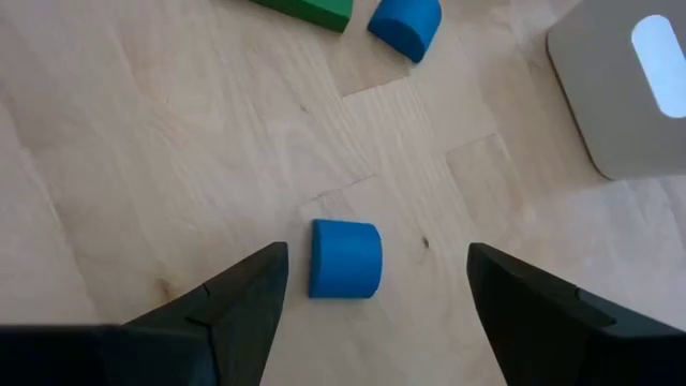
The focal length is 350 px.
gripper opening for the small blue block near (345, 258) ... 0.03 m
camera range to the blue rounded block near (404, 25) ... 0.19 m
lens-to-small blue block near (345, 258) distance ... 0.15 m
